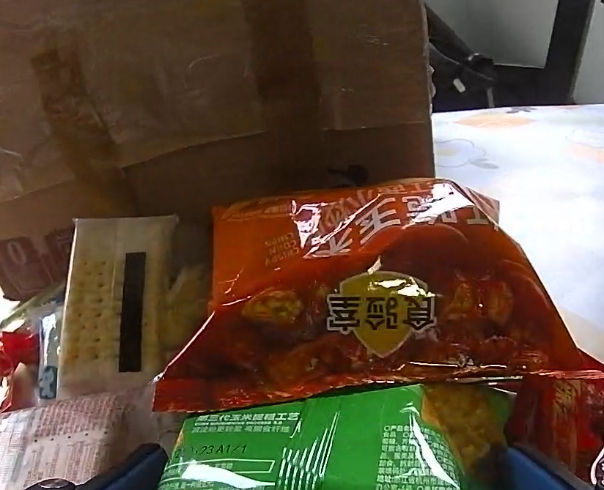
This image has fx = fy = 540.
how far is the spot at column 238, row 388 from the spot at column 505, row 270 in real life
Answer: 9.4 centimeters
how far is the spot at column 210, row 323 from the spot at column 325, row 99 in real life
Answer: 13.1 centimeters
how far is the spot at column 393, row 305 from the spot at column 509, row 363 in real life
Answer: 4.1 centimeters
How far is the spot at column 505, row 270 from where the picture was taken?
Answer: 17.4 centimeters
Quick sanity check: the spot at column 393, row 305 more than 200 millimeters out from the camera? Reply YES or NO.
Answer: NO
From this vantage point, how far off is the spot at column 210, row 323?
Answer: 17.0 centimeters
